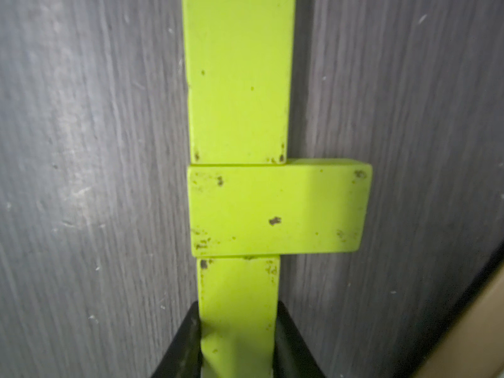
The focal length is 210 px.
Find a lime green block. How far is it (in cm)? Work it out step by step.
Location: (237, 34)
Opposite edges: (187, 82), (289, 82)
Size in pixels = 289 − 187 = 102 px
True size ≈ 2.9 cm
Depth = focal length × true size / size in pixels = 210 × 2.9 / 102 = 6.0 cm
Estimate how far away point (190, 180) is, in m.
0.07
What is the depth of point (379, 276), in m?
0.10
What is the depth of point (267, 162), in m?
0.07
